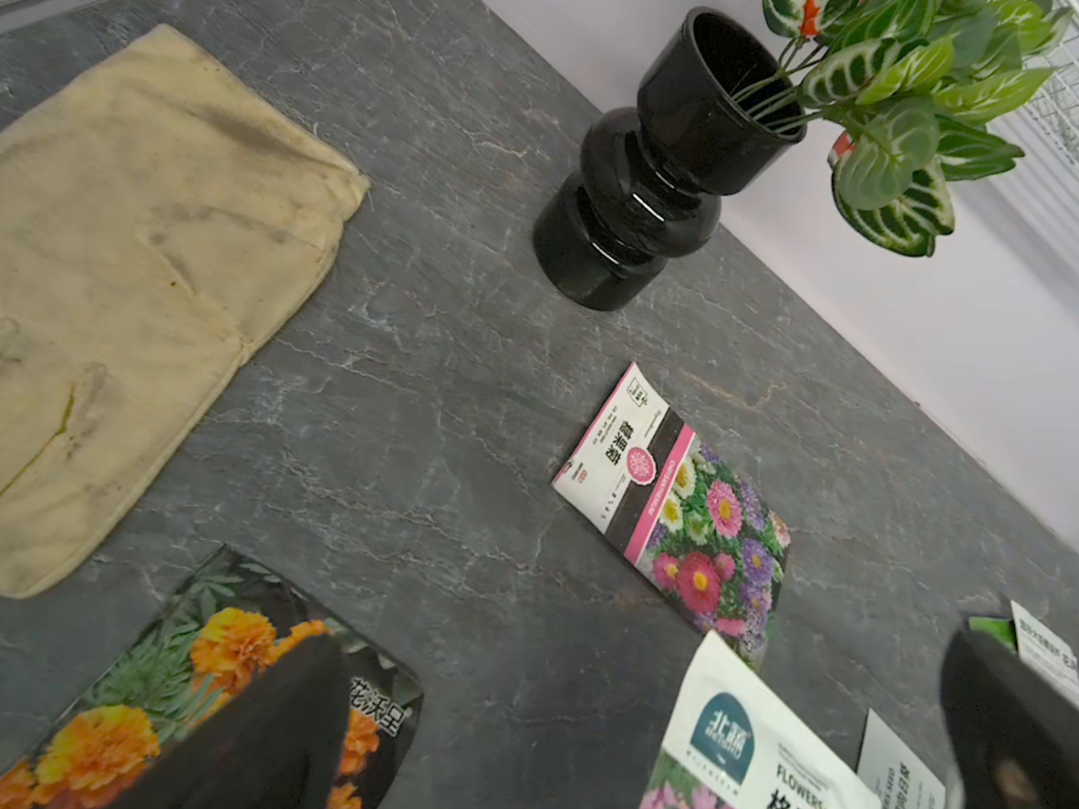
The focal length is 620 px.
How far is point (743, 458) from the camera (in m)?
0.47
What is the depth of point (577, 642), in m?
0.32
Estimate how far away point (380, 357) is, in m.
0.34
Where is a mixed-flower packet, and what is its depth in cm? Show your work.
Pixel: (693, 525)
Edge pixels: (592, 424), (775, 602)
Size in the image = √((775 − 592)² + (602 − 424)²) = 255 px
True size ≈ 17.0 cm
Distance = focal length × true size ÷ size in the image = 620 × 17.0 ÷ 255 = 41.3 cm
